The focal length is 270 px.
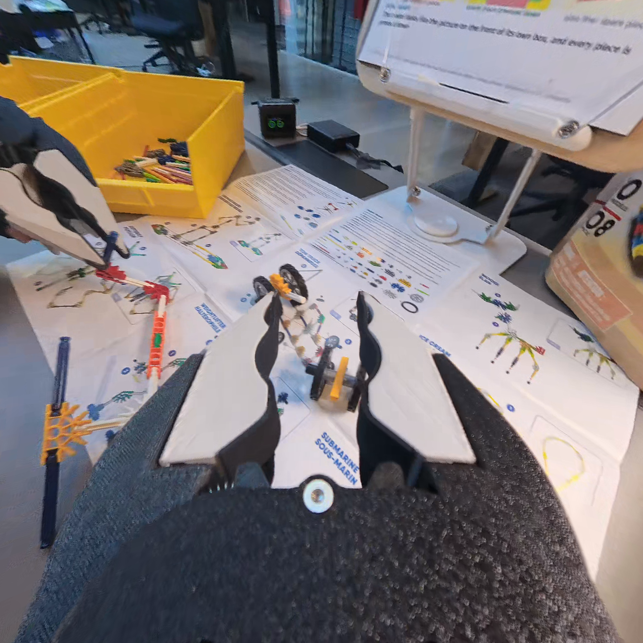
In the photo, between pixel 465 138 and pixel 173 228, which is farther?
pixel 465 138

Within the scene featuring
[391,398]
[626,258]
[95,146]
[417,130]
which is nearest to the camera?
[391,398]

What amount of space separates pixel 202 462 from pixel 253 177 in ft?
1.60

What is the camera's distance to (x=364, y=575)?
0.138ft

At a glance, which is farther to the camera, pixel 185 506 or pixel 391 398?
pixel 391 398

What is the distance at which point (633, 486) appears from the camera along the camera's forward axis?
0.665ft

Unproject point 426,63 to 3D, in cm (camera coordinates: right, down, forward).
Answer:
(10.8, -26.3, 27.6)

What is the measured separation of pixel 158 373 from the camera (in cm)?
22.5

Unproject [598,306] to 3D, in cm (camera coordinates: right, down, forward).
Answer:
(28.9, -1.6, 28.1)

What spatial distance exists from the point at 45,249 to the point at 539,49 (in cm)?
54.1

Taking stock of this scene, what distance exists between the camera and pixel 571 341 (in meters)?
0.28

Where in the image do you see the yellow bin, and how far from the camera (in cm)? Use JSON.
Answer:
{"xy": [216, 146], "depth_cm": 38.8}

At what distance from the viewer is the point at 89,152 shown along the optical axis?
1.336ft

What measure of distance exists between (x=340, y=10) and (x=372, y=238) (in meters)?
5.77

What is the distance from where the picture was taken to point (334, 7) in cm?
404.7

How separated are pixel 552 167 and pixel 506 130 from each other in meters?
1.87

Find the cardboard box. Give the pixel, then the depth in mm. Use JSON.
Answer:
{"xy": [598, 278], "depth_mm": 282}

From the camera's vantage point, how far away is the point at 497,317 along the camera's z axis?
0.30 m

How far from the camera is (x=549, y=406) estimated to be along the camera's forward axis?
23.7 centimetres
